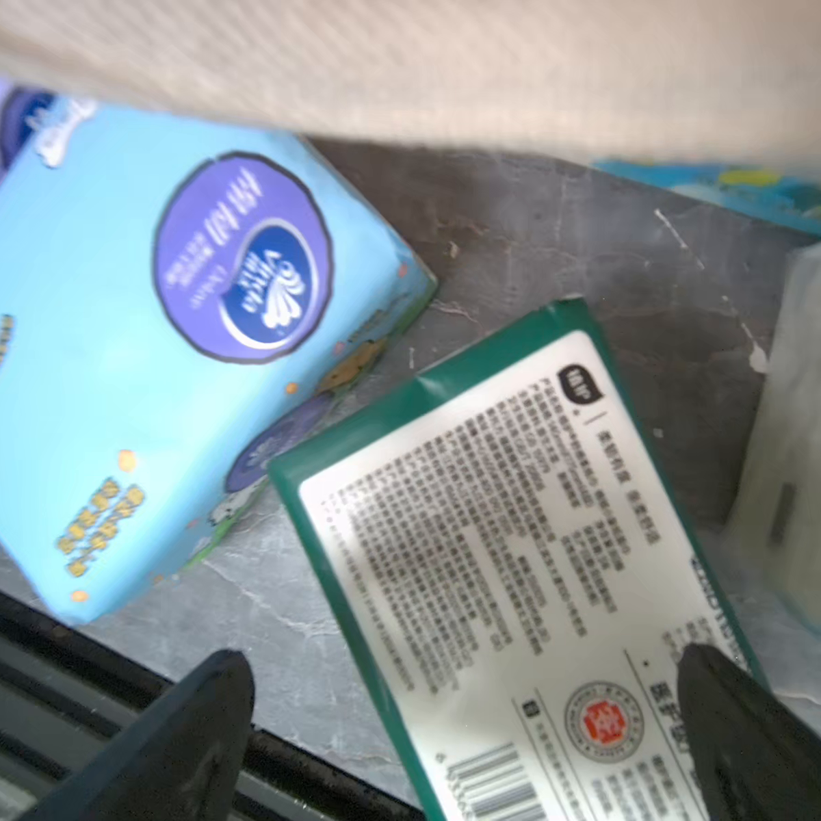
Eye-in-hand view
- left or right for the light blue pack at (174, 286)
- Left, that's it.
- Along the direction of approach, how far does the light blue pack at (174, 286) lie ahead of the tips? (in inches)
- 2.1 in.
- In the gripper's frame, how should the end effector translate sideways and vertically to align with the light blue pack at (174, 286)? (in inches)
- It's 2.9 in to the left and 2.5 in up.
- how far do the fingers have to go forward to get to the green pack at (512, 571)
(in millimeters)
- It's 15 mm.
